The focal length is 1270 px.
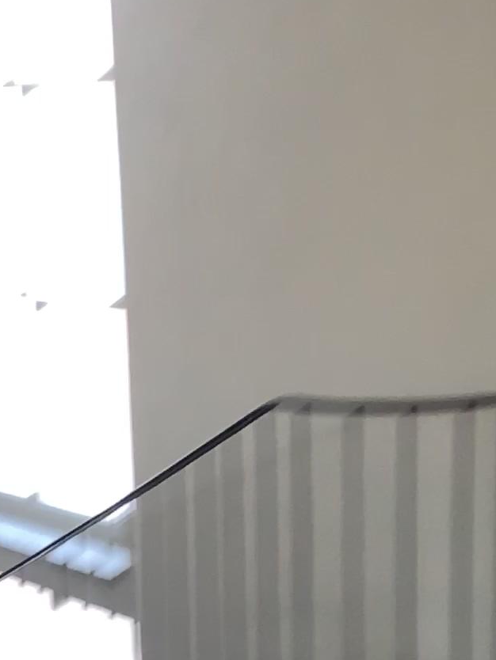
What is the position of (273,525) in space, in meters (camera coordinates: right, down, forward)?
(0.08, 0.63, 4.08)

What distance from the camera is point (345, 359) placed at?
378 centimetres

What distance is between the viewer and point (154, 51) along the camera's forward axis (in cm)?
423

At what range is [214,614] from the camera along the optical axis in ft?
14.1

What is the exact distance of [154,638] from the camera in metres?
4.46

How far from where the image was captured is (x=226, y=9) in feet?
13.0

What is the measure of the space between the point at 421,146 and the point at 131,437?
1668mm

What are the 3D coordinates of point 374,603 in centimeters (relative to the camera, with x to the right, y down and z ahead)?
(39, 83, 382)

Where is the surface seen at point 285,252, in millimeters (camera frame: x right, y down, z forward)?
(116, -236, 3900)

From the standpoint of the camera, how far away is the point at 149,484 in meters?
4.46

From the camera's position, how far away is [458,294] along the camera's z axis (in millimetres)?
3463

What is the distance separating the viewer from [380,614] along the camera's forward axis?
381cm

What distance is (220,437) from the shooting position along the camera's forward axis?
4.20m
